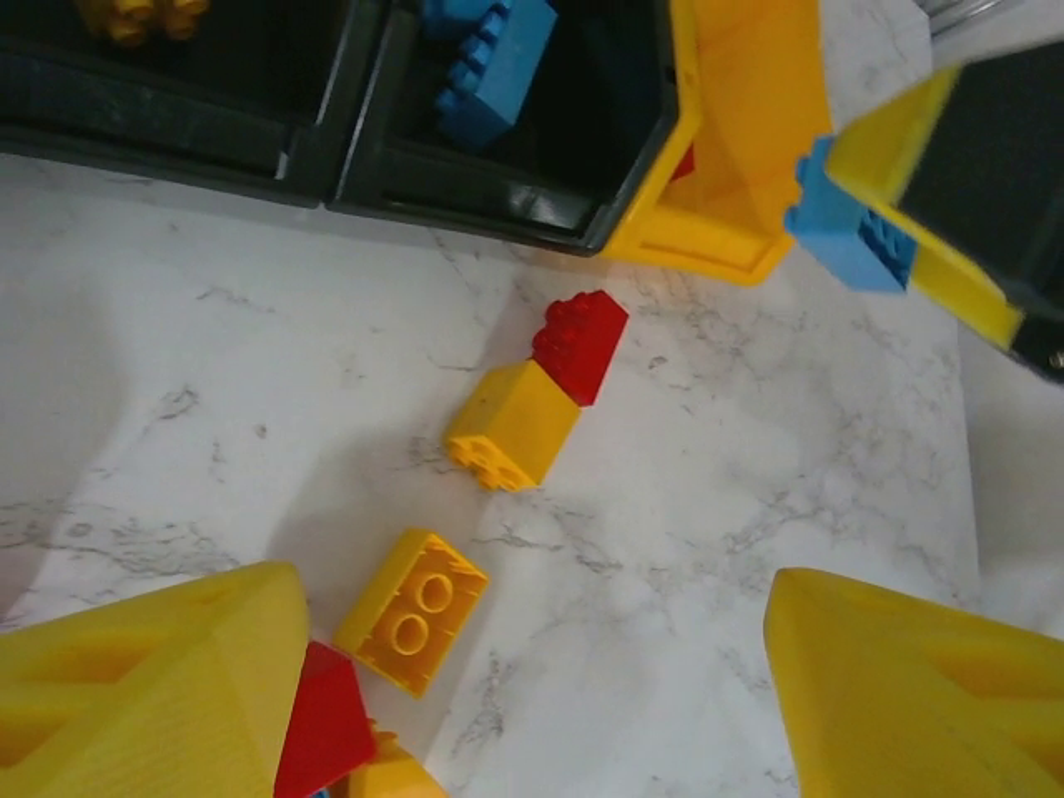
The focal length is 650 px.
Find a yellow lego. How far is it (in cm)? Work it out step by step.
Position in the image: (401, 630)
Endpoints: (375, 669), (452, 548)
Size in the image = √((452 - 375)² + (669 - 548)²) = 143 px
Real size ≈ 4.7 cm
Distance = focal length · real size / size in the image = 650 · 4.7 / 143 = 21.4 cm
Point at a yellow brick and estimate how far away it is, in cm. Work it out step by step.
Position in the image: (516, 423)
Endpoints: (478, 478), (549, 378)
Size in the image = √((549 - 478)² + (478 - 378)²) = 123 px
Real size ≈ 4.9 cm
Distance = focal length · real size / size in the image = 650 · 4.9 / 123 = 25.9 cm
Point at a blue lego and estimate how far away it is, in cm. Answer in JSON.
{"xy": [852, 240], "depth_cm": 20.1}
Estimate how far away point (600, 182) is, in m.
0.267
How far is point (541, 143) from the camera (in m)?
0.298
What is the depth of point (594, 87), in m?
0.272
